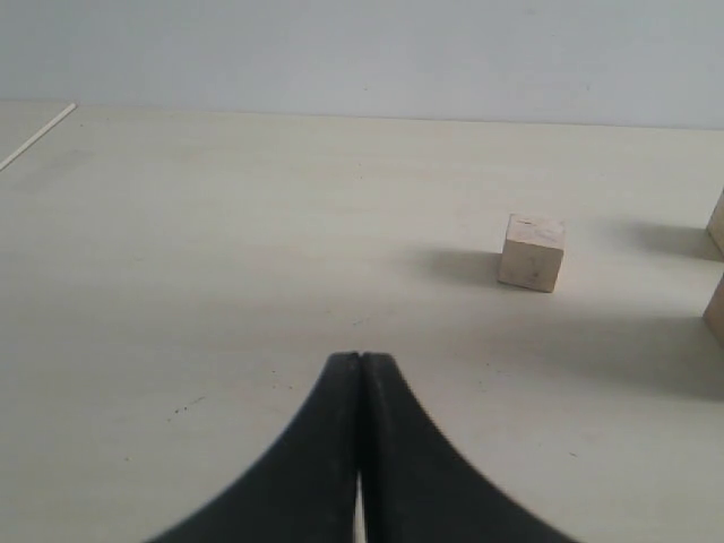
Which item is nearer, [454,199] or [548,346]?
[548,346]

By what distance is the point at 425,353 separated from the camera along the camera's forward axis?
0.36 m

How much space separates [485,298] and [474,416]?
10.6cm

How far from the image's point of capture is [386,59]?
24.74 inches

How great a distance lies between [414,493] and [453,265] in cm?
37.2

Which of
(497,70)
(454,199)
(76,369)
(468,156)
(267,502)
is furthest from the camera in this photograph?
(497,70)

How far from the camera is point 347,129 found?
0.64m

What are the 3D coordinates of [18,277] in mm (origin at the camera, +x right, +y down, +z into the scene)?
(-251, 23, 414)

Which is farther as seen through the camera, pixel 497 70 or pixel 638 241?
pixel 497 70

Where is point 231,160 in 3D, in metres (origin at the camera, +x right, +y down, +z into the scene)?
(-0.132, -0.089, 0.572)

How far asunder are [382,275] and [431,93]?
310 mm

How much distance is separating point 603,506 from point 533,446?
1.67 inches

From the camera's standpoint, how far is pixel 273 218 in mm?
483

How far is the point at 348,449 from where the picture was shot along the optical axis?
81mm

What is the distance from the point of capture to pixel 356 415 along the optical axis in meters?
0.09

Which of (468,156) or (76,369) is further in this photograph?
(468,156)

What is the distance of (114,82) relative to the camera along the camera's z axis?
0.67 metres

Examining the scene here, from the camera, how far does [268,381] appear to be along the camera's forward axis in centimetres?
33.8

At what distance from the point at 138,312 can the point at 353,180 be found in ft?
0.79

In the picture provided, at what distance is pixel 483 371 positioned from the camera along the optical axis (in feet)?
1.14

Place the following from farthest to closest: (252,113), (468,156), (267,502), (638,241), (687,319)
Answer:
(252,113), (468,156), (638,241), (687,319), (267,502)

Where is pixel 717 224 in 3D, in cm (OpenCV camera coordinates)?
(29.8, -1.8, 46.9)
